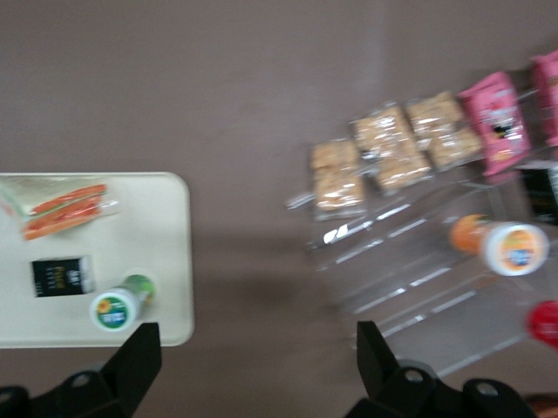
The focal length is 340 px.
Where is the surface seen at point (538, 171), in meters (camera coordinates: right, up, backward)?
(0.290, 0.043, -0.377)

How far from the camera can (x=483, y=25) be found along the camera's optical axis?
0.478 m

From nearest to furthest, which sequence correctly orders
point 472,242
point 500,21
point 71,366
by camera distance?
point 472,242 < point 500,21 < point 71,366

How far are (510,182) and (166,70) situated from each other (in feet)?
1.756

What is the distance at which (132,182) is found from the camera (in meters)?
0.496

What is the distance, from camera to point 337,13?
0.474 m

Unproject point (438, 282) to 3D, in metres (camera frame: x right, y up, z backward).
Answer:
(0.243, -0.114, -0.521)

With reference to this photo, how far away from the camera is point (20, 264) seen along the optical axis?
0.508m

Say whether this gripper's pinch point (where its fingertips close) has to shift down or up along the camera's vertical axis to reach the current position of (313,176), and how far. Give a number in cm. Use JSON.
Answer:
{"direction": "up", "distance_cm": 10.3}

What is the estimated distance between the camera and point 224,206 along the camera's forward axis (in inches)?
19.85

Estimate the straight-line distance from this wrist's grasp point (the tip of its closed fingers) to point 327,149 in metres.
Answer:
0.354

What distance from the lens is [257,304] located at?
522 millimetres

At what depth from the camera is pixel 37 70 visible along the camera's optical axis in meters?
0.478

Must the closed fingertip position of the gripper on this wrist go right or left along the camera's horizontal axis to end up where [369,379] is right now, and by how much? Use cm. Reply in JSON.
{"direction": "right", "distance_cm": 4.0}

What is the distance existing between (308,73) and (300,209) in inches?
7.79

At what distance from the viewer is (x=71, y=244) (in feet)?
1.658

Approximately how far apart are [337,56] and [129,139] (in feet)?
1.072

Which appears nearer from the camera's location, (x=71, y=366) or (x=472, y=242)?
(x=472, y=242)

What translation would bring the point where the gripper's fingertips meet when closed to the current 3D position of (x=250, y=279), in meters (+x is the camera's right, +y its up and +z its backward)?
(-0.040, -0.055, -0.363)

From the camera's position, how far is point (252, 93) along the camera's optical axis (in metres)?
0.486

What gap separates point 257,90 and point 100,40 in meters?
0.234

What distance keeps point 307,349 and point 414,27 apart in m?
0.510

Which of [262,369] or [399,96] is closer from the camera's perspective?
[399,96]

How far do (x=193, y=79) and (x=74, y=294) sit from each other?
35.9 cm

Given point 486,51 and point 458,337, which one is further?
point 458,337

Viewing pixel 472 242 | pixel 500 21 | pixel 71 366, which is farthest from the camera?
pixel 71 366

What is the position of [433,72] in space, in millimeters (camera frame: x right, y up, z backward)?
(219, 199, -485)
